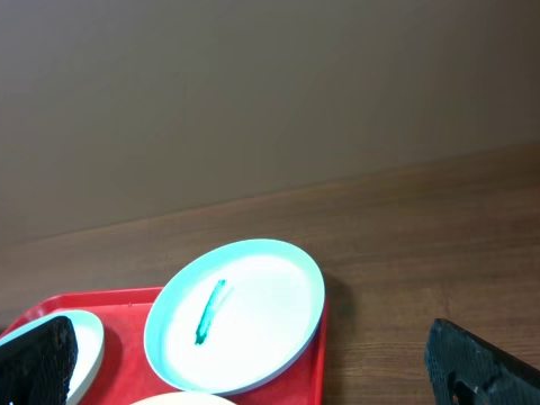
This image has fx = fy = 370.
Input: the move, not forward, that aims the claw at the red tray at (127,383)?
Output: 4.6 in left / 8.9 in down
Input: Report the distance the red tray lies ahead of the fingertips along the gripper's heading.
Output: 6.6 in
